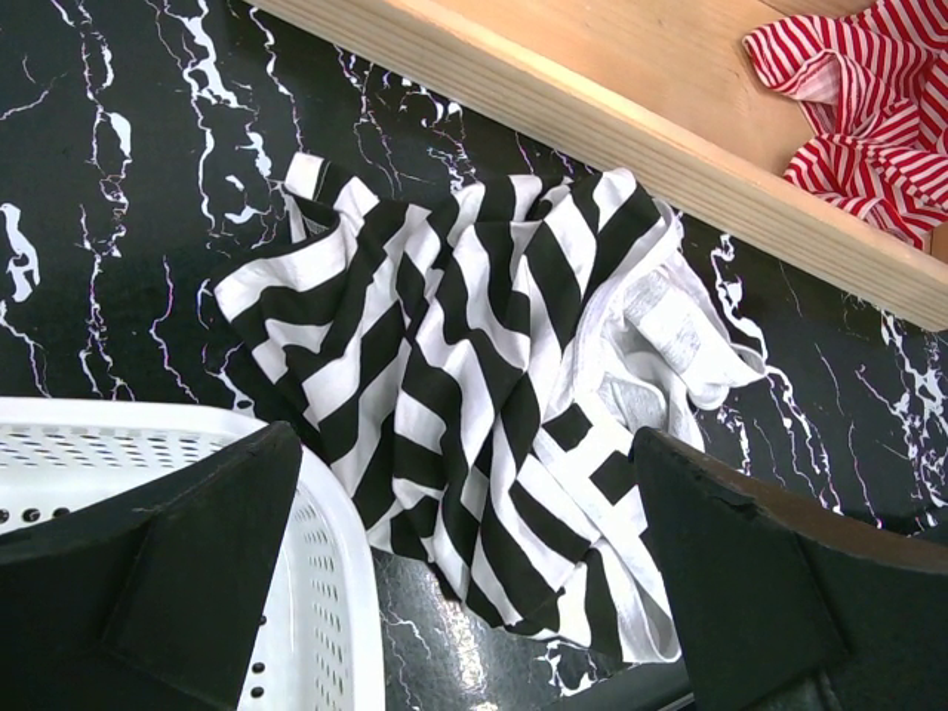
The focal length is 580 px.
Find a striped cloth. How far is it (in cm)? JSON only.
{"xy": [476, 351], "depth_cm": 27.0}
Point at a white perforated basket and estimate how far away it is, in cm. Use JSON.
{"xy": [70, 452], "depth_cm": 23.5}
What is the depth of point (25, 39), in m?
0.31
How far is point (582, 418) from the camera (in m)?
0.29
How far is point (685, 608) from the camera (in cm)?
11.5
